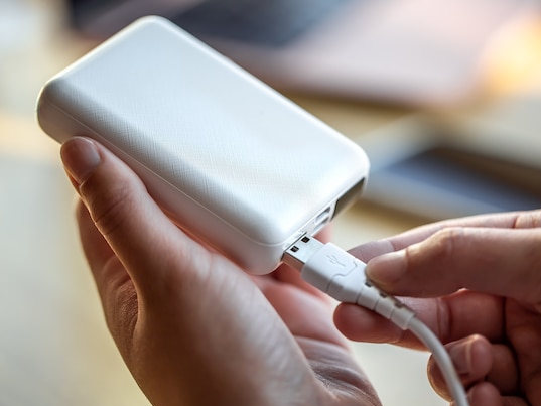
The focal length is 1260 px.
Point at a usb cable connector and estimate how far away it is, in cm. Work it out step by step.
Pixel: (343, 278)
Opposite edges: (291, 245), (409, 320)
Apparent span = √((409 - 291)² + (320 - 245)²) = 140 px
Physical span ≈ 3.9 cm
Depth = focal length × physical span / apparent span = 1260 × 3.9 / 140 = 35.1 cm
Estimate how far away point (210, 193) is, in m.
0.350
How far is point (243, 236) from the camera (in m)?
0.347
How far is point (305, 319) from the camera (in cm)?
42.0
